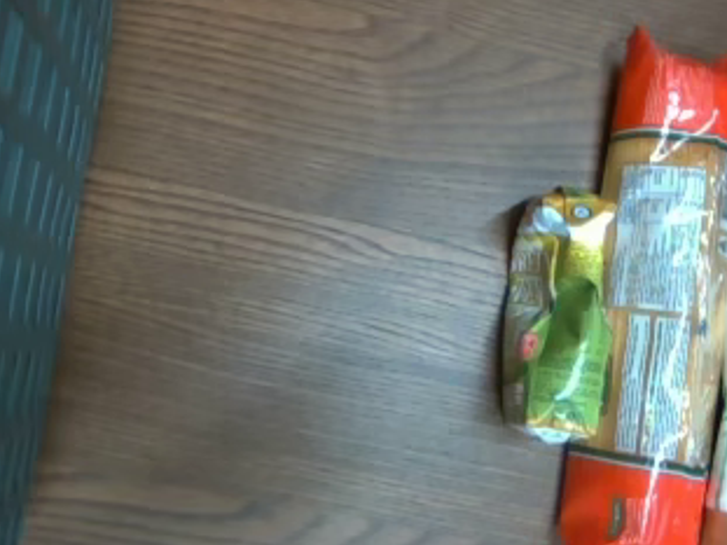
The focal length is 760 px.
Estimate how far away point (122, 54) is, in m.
0.43
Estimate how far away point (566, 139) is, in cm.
45.4
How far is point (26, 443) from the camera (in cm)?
36.5
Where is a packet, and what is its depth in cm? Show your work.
Location: (557, 333)
Endpoints: (555, 443), (560, 190)
Size in pixels = √((560 - 555)² + (443 - 190)²) = 253 px
Real size ≈ 12.9 cm
Distance = focal length · real size / size in pixels = 760 · 12.9 / 253 = 38.8 cm
